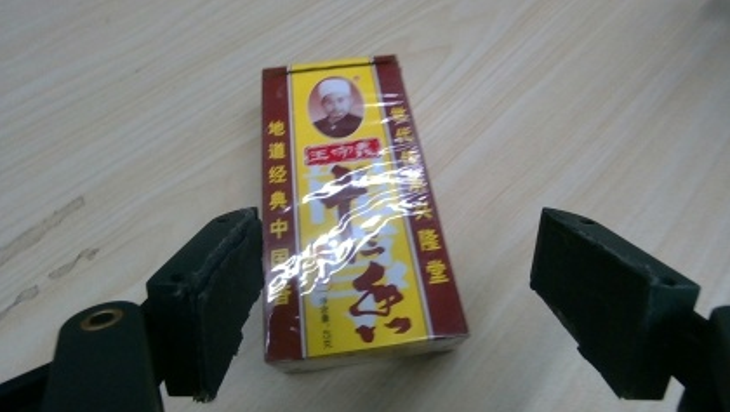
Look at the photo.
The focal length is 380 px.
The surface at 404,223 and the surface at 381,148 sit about 0.03 m from each other.
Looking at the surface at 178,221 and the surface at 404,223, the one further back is the surface at 178,221.
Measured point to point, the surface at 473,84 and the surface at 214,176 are 0.13 m apart.
